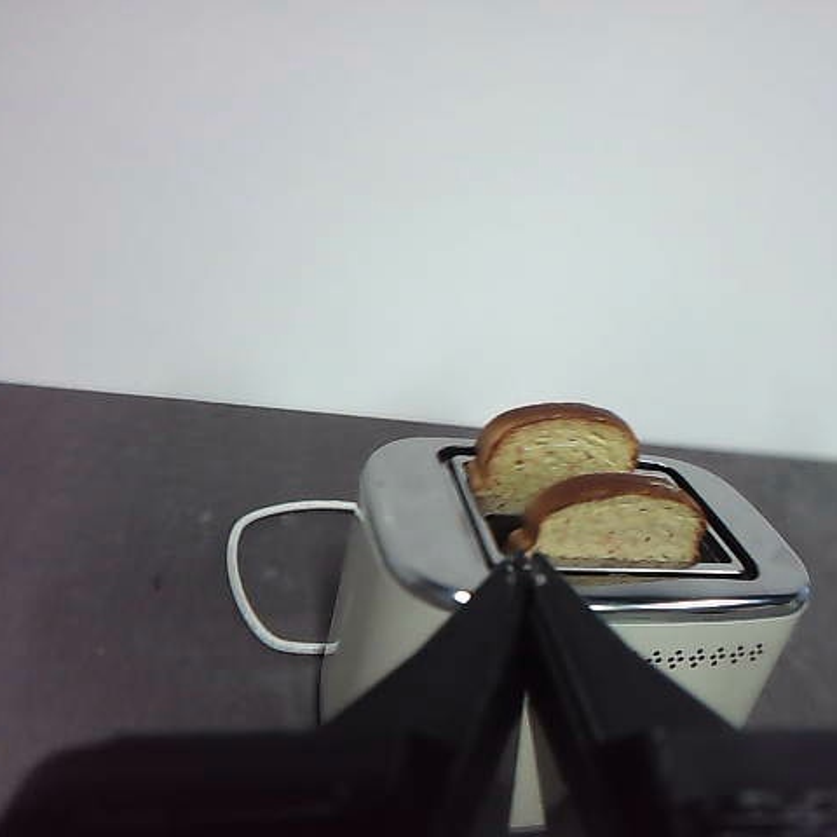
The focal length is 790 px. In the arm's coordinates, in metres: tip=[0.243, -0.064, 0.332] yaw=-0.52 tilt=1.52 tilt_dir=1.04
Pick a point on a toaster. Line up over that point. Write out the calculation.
Toaster: pixel (407, 525)
Spot straight below the gripper: below the image
Offset right in the image: about -0.024 m
Offset up in the image: about 0.231 m
Image right, in the arm's axes = (cos(yaw), sin(yaw)) = (cos(-0.52), sin(-0.52)) = (0.868, -0.497)
Image up, in the arm's axes = (-sin(yaw), cos(yaw)) = (0.497, 0.868)
Move = offset right * image right + offset up * image up = -0.024 * (0.868, -0.497) + 0.231 * (0.497, 0.868) = (0.094, 0.212) m
Target = tip + move = (0.243, -0.064) + (0.094, 0.212) = (0.337, 0.148) m
Length of the move = sqrt(0.094^2 + 0.212^2) = 0.232 m
Lined up to begin with (within 0.02 m)? 0.232 >= 0.02, so no
